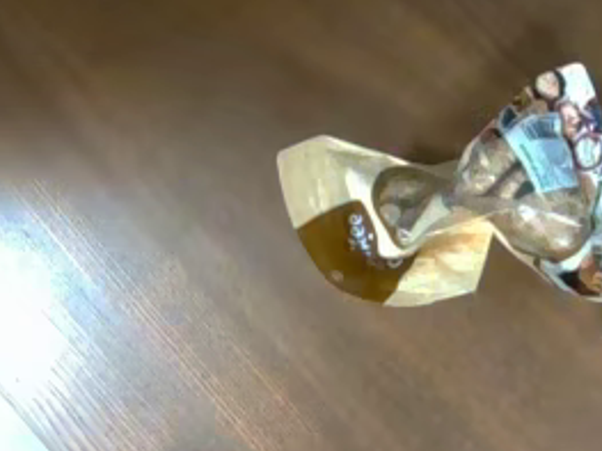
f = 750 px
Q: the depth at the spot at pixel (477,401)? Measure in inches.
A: Approximately 18.1 inches.
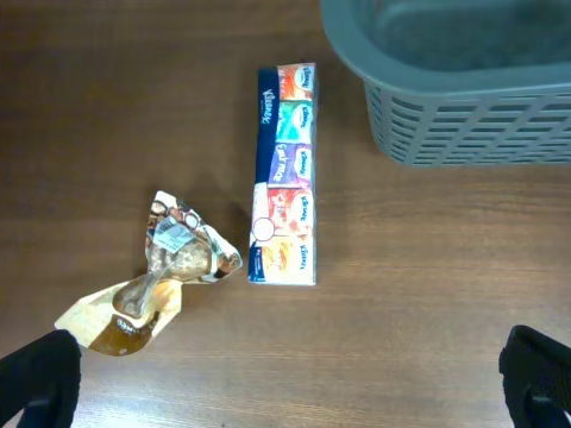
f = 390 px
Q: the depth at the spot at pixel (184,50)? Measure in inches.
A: Approximately 23.0 inches.
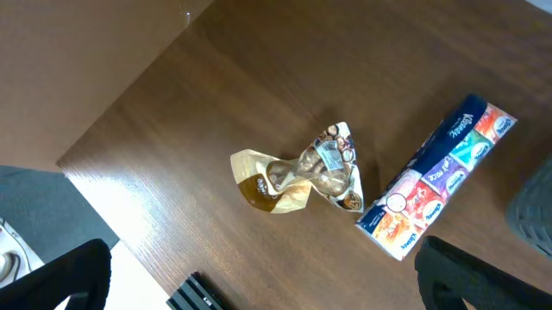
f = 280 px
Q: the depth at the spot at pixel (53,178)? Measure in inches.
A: Approximately 61.0 inches.
